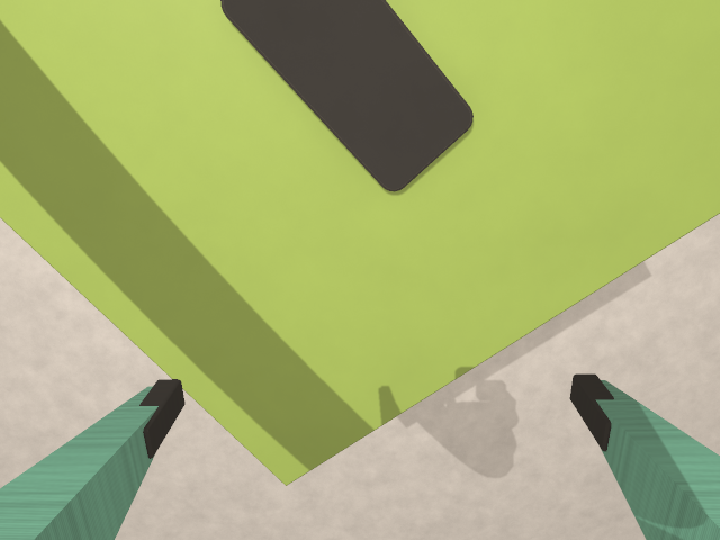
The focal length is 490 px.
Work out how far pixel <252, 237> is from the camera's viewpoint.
It's roughly 339 mm from the lens.

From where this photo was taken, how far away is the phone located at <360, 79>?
The phone located at <360, 79> sits about 296 mm away.

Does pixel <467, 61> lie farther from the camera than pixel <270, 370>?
nope

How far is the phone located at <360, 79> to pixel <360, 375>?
Best guess: 212 mm.

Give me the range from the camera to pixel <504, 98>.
Roughly 308 mm from the viewpoint.

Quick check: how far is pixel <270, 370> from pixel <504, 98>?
Just about 253 mm.

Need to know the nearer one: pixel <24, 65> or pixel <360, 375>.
It looks like pixel <24, 65> is nearer.

